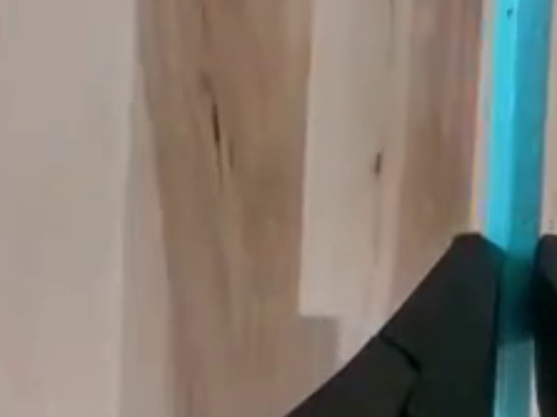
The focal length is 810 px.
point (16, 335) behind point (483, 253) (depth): 131 millimetres.
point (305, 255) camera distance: 220 millimetres.
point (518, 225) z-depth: 96 millimetres.
